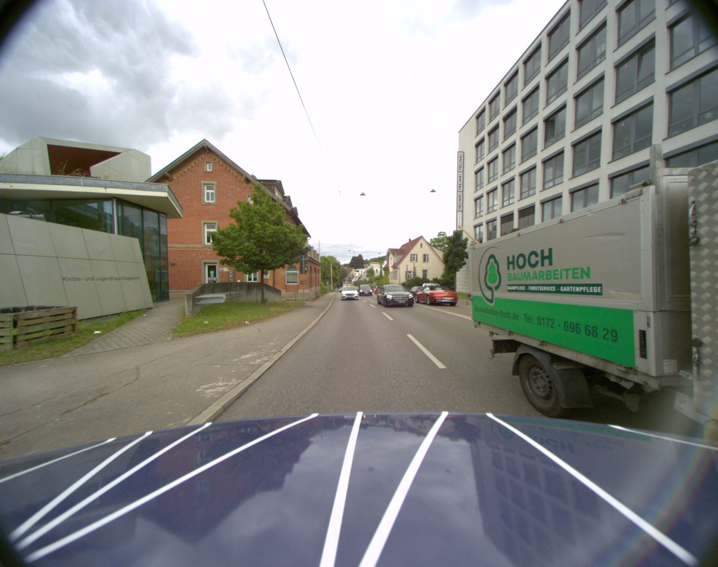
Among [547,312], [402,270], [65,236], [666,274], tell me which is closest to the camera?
[666,274]

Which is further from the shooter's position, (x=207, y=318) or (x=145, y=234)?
(x=145, y=234)

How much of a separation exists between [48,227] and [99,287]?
7.43 feet

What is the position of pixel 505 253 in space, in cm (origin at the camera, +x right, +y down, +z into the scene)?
(180, -41, 311)

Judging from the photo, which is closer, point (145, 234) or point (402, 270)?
point (145, 234)

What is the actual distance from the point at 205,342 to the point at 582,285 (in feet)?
27.3

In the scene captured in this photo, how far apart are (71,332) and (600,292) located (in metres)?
10.8

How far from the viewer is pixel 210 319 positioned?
1005 centimetres

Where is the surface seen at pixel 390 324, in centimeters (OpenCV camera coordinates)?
(116, 150, 986)

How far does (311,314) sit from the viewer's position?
1367 centimetres

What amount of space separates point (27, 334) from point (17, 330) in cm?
21

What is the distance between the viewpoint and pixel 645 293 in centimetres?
173

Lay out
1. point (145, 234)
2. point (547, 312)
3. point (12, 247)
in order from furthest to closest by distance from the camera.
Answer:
point (145, 234) > point (12, 247) > point (547, 312)

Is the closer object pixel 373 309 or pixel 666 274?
pixel 666 274

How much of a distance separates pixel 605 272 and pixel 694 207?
58 cm

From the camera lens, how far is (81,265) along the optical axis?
8436 millimetres

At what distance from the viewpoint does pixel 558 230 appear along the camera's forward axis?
2.58m

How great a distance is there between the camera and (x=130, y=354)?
19.8 feet

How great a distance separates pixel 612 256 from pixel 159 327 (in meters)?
11.2

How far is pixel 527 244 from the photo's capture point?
2.68m

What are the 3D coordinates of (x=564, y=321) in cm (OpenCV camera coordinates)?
(191, 33, 237)

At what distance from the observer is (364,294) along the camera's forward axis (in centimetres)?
3691

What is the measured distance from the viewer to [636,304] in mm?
1818
